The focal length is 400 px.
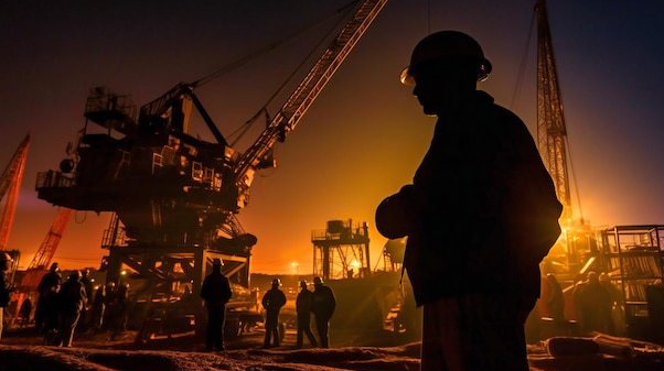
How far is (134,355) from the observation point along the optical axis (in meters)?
4.35

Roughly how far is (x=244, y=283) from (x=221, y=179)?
7565 millimetres

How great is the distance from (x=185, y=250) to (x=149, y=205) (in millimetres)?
3592

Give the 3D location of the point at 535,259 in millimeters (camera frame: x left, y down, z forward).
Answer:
(-850, 309, 1684)

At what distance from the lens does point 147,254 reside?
22747mm

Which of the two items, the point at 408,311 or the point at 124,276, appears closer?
the point at 408,311

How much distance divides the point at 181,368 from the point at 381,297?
67.0 ft

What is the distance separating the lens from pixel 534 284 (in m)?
1.66

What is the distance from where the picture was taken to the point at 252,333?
62.4 feet

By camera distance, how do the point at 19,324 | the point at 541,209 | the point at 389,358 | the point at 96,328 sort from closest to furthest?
the point at 541,209 → the point at 389,358 → the point at 96,328 → the point at 19,324

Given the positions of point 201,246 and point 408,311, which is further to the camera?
point 201,246

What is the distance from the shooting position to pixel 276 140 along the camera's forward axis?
32024mm

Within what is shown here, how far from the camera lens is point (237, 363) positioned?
458 cm

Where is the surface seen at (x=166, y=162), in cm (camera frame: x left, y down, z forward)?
(977, -136, 2346)

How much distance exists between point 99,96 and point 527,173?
27.5 m

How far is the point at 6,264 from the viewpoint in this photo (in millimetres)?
7946

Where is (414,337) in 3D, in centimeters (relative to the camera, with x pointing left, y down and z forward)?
(-317, 588, 1549)

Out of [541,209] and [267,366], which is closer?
[541,209]

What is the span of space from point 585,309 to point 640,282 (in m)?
5.85

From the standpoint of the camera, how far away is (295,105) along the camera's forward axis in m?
34.1

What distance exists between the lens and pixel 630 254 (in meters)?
16.4

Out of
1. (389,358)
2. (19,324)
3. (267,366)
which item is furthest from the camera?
(19,324)

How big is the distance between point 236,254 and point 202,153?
709cm
